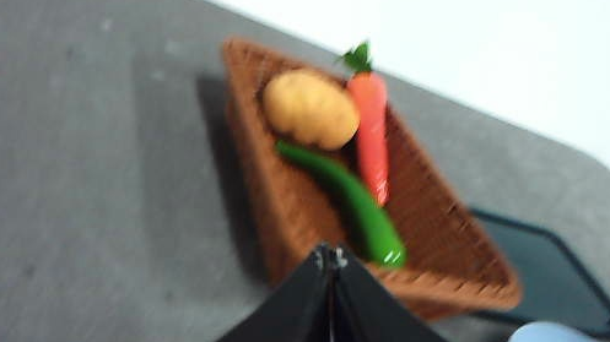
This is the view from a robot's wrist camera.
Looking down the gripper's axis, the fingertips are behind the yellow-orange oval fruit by 0.358 m.
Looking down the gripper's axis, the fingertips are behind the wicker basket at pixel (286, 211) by 0.175 m.
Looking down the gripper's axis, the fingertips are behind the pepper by 0.284 m.
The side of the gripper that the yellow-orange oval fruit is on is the left.
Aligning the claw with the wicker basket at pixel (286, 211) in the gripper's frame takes 0.026 m left and 0.075 m down.
